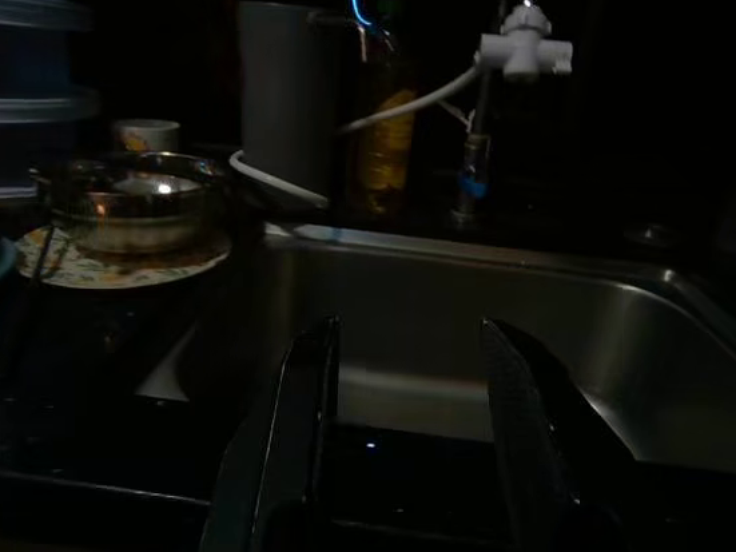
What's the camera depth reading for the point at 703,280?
60.8 cm

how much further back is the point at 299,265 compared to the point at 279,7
8.5 cm

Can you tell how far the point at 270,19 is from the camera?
56.8 cm

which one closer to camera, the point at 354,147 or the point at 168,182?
The point at 168,182

